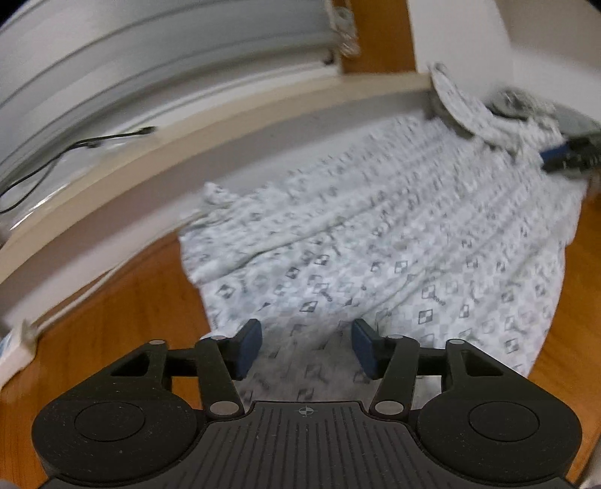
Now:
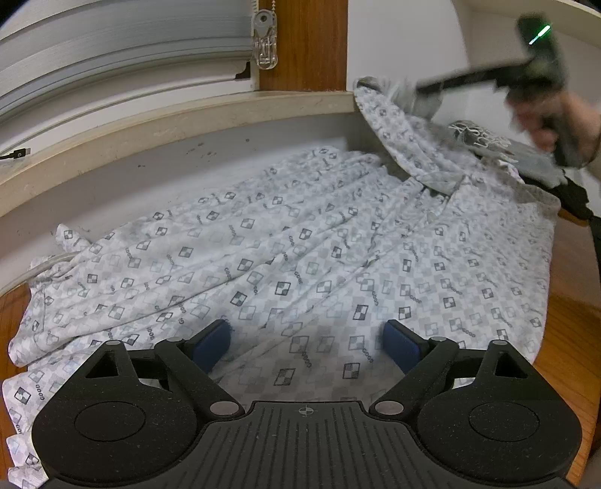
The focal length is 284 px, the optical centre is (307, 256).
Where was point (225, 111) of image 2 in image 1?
[339, 92]
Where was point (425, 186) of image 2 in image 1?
[486, 143]
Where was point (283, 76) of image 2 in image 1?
[363, 62]
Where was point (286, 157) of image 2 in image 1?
[379, 126]
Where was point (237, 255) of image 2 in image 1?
[375, 191]
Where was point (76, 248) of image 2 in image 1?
[229, 199]
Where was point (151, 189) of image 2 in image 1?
[280, 154]
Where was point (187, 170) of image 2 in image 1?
[307, 138]
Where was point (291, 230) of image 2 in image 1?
[405, 175]
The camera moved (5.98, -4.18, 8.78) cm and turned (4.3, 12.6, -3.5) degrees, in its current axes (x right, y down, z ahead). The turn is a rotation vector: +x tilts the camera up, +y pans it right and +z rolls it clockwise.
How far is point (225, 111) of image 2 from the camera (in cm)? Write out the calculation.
In image 1: (339, 92)
Lens distortion: too large to triangulate
Estimated depth ≈ 24.2 cm
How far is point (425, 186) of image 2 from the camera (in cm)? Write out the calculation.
In image 1: (486, 143)
Lens distortion: too large to triangulate
Estimated depth ≈ 33.0 cm
